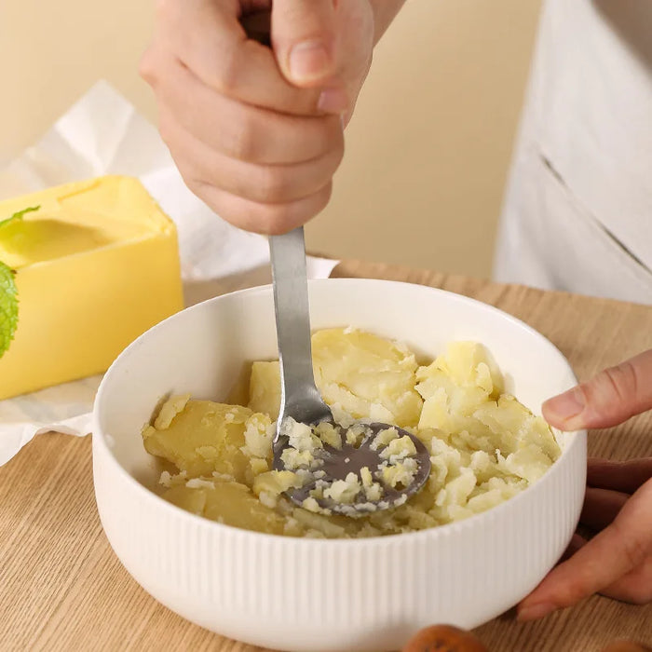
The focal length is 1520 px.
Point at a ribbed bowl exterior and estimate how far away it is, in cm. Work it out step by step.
Pixel: (339, 569)
Endpoints: (127, 569), (563, 550)
Apparent size = √((563 - 127)² + (569 - 550)²) = 436 px
Actual size ≈ 13.7 cm
Depth = focal length × actual size / apparent size = 1520 × 13.7 / 436 = 47.8 cm
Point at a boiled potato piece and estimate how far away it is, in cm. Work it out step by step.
Pixel: (226, 505)
Endpoints: (168, 489), (284, 522)
Apparent size = √((284 - 168)² + (522 - 489)²) = 121 px
Actual size ≈ 4.1 cm
Depth = focal length × actual size / apparent size = 1520 × 4.1 / 121 = 51.5 cm
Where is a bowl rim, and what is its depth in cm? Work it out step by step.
Pixel: (342, 543)
Endpoints: (92, 431), (584, 431)
Apparent size = 584 - 92 = 492 px
Actual size ≈ 15.7 cm
Depth = focal length × actual size / apparent size = 1520 × 15.7 / 492 = 48.5 cm
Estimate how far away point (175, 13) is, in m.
0.527
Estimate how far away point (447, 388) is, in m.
0.593
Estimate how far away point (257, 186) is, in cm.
53.4
